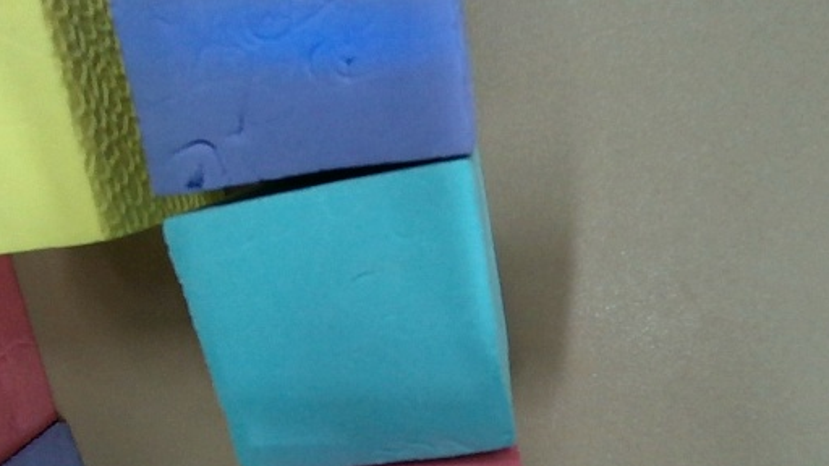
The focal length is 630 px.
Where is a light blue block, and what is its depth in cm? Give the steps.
Pixel: (345, 301)
Edges: (204, 352), (499, 300)
Span in pixels = sqrt((499 - 204)^2 + (352 - 300)^2) = 300 px
Physical span ≈ 6.0 cm
Distance = focal length * physical span / span in pixels = 630 * 6.0 / 300 = 12.6 cm
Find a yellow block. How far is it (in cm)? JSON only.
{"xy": [29, 151], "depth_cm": 11.9}
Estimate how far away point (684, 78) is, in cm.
15.8
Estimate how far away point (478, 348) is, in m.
0.122
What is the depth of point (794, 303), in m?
0.173
